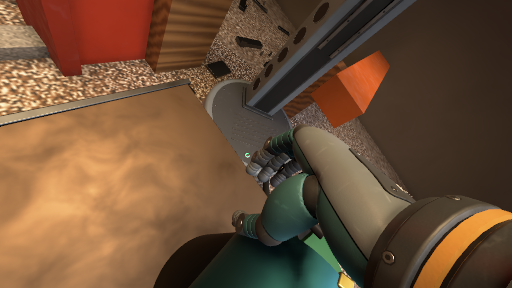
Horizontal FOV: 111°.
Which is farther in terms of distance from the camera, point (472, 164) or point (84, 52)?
point (472, 164)

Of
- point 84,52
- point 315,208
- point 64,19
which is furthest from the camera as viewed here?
point 84,52

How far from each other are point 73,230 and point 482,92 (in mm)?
2457

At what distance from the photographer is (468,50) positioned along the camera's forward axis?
55.55 inches

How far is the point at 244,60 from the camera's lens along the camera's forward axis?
1246mm

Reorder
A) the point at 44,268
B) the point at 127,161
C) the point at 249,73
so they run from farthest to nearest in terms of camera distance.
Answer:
the point at 249,73 → the point at 127,161 → the point at 44,268

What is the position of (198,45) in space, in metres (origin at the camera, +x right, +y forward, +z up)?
(-0.263, 0.821, 0.451)

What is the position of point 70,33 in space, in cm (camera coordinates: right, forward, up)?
(-52.3, 50.6, 31.2)

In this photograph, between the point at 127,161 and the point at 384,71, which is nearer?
the point at 127,161

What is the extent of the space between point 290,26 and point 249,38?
3.164 ft

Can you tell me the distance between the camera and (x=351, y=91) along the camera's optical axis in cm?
64.9

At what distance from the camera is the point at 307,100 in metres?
1.097

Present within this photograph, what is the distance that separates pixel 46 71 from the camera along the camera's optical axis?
1.917 feet

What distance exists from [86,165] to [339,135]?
171.5 cm

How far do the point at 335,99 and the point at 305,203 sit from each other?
0.665 m

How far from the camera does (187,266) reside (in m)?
0.173

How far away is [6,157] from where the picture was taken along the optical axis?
193 millimetres

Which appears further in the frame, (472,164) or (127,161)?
(472,164)

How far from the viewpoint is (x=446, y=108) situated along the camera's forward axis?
1.622 meters

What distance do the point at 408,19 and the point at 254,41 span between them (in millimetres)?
1349

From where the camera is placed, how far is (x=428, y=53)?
1.543 meters

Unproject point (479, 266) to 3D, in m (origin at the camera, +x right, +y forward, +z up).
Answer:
(0.050, 0.040, -0.027)

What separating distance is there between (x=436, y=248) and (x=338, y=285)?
116 mm
